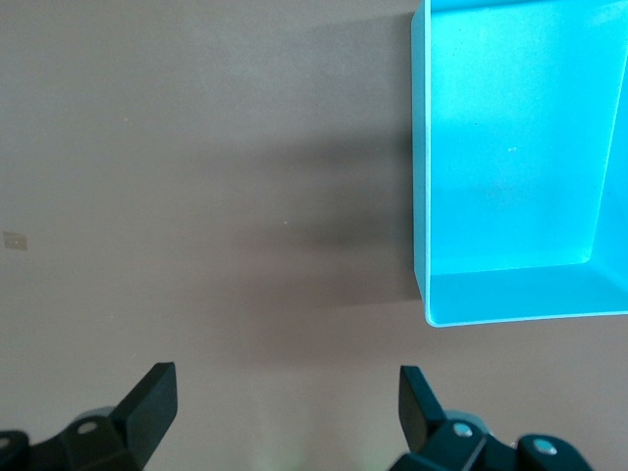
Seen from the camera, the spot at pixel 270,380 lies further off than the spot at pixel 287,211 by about 8.9 cm.
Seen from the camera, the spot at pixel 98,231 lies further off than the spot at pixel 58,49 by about 7.2 cm.
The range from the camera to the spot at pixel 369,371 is 54.2 cm.
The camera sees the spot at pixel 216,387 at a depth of 55.9 cm.
